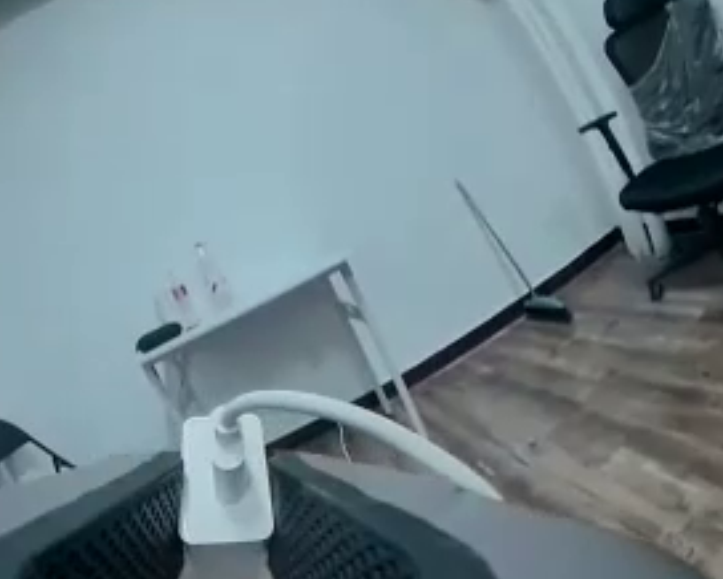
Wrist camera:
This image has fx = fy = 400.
(1) How far is pixel <578, 213> beyond pixel <591, 139> as seen from the camera? (in feet) No need to be exact. Use a full sentence.
Solution: The camera's distance to pixel <578, 213> is greater than its distance to pixel <591, 139> by 1 foot.
(2) i need the depth for pixel <59, 35>
(in feet) No need to be exact. Use a full sentence.
Solution: The depth of pixel <59, 35> is 5 feet.
(3) Give me the depth of pixel <469, 94>. (in feet) No need to be exact. Use a full sentence.
Solution: Relative to the camera, pixel <469, 94> sits at a depth of 7 feet.
(4) How far away does pixel <413, 115> sit from the point where this was shot? (in feet) No need to be exact. Use a full sentence.
Solution: The image puts pixel <413, 115> at a depth of 7 feet.
(5) How far is pixel <591, 139> located from pixel <469, 94>? (in feet) No need to be exact. Use a full sentence.
Solution: Pixel <591, 139> and pixel <469, 94> are 2 feet apart.
(6) Which has the larger depth value, pixel <490, 474> or pixel <415, 399>? Use a full sentence.
Solution: Comparing how far pixel <490, 474> and pixel <415, 399> are from the camera, the farther is pixel <415, 399>.
